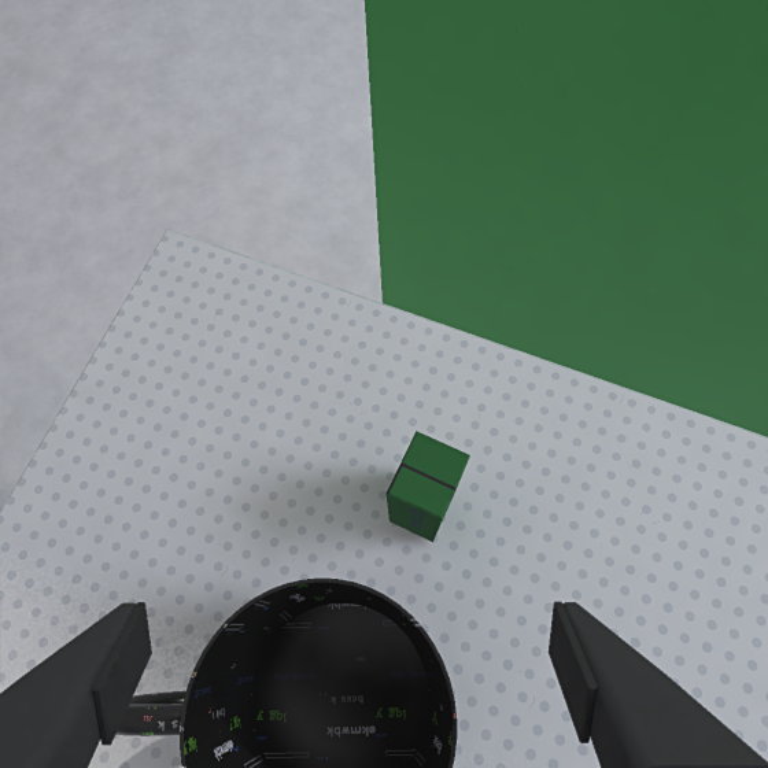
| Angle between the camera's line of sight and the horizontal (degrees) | 70° |
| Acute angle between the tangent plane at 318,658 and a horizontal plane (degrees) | 0° |
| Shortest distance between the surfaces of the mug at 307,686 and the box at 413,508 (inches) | 1.3 inches |
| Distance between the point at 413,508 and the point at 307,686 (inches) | 4.0 inches |
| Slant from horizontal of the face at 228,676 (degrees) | 86° |
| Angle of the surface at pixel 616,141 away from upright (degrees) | 0° |
